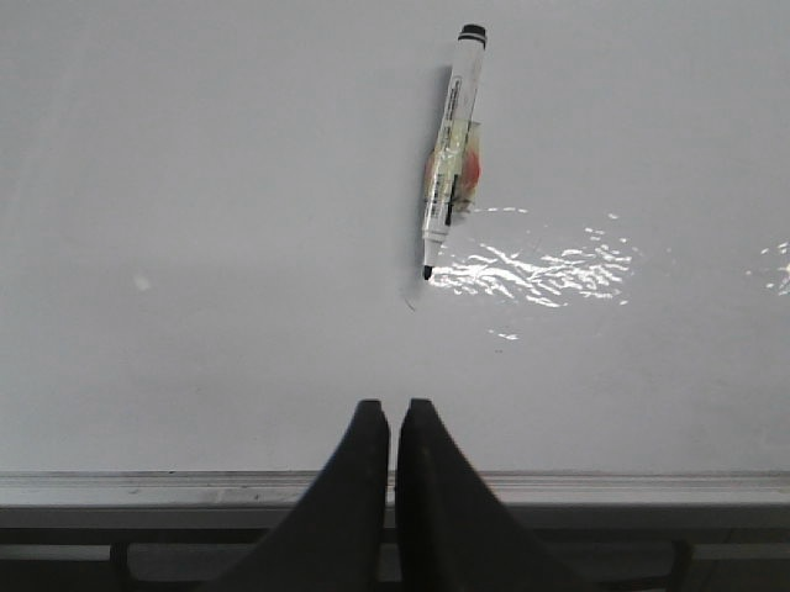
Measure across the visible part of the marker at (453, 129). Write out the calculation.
True size ≈ 13.5 cm
Opposite edges: (423, 277), (476, 25)
Size in the image = √((476 - 423)² + (277 - 25)²) = 258 px
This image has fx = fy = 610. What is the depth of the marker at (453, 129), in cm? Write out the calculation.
Depth = focal length × true size / size in the image = 610 × 13.5 / 258 = 31.9 cm
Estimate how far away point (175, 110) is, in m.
0.34
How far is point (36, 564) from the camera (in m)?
0.34
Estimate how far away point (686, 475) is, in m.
0.34
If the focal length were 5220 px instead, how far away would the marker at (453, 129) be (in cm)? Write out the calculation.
Depth = focal length × true size / size in the image = 5220 × 13.5 / 258 = 273.1 cm
